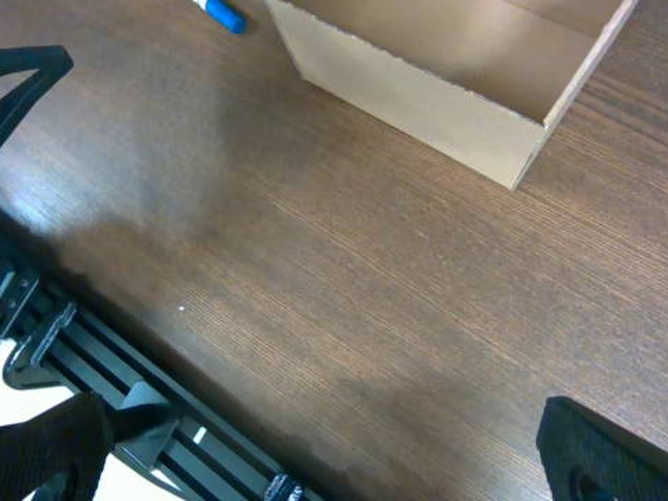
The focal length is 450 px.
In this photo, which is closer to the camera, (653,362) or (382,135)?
(653,362)

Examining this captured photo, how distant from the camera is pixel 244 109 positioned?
385 millimetres

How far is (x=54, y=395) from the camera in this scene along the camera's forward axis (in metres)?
0.379

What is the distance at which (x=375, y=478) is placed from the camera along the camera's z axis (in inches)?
12.22

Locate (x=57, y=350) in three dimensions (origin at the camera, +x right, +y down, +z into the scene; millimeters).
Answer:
(-225, 81, 362)

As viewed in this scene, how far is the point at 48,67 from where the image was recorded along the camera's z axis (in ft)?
0.823

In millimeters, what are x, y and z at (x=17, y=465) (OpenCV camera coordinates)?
(-48, 33, 68)

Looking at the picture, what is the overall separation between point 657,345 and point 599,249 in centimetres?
6.9

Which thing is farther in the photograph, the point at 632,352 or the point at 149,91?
the point at 149,91

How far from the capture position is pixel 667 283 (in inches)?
11.55

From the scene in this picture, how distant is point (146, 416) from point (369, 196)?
227 mm

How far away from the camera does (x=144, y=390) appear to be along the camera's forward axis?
1.097 ft

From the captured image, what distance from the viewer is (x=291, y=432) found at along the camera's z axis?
1.076 ft

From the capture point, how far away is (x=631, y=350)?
0.955 ft

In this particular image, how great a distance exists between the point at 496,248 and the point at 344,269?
11.0 centimetres

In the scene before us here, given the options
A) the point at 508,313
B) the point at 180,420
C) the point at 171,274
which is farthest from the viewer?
the point at 171,274

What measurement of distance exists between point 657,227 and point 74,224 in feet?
1.509

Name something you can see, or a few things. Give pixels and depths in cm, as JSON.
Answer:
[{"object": "black rail", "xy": [203, 469], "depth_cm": 32.4}]
